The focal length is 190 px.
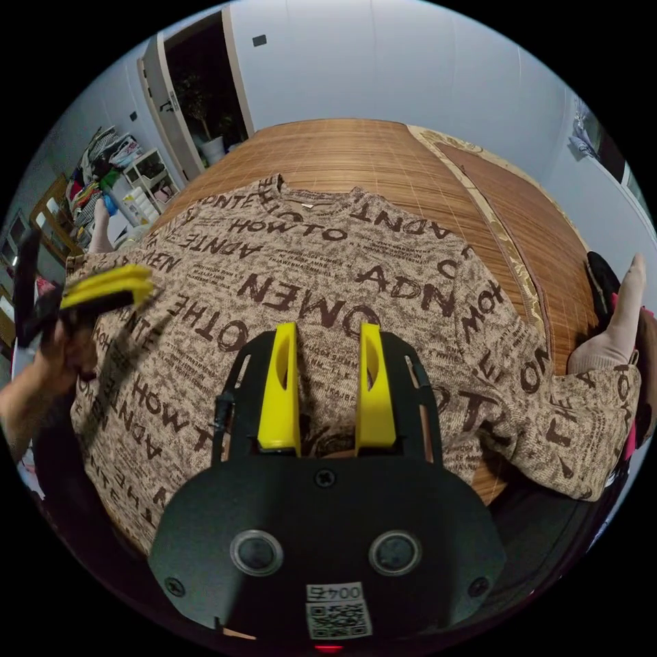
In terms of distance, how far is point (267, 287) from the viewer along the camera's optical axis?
0.679ft

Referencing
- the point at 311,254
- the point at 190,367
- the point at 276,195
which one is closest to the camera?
the point at 190,367

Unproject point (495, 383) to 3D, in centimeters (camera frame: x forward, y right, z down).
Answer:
(14.6, 16.4, 4.9)

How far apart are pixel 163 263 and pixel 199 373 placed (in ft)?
0.729

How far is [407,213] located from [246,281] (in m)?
0.243

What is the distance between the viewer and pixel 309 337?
0.181m

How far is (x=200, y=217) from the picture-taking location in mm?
286

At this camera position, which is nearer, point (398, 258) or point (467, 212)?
point (398, 258)

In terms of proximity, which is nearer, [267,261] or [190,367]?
[190,367]

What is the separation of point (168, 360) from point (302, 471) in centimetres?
23.1

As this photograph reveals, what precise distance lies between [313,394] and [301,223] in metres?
0.229

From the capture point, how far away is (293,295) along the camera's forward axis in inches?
7.90

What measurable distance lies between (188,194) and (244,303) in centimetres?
49.6

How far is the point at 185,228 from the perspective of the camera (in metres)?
0.271

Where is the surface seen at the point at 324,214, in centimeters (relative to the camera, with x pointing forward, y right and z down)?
(25.3, -1.0, -17.6)

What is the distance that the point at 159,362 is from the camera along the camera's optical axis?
0.596 feet

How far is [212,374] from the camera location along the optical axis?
0.173m

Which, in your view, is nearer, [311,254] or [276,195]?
[311,254]

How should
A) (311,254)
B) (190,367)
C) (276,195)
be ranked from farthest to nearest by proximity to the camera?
1. (276,195)
2. (311,254)
3. (190,367)

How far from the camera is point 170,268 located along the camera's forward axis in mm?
233

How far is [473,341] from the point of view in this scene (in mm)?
160

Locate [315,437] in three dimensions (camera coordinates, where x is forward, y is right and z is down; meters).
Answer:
(0.147, -0.013, 0.086)

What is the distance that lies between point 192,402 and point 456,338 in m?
0.274
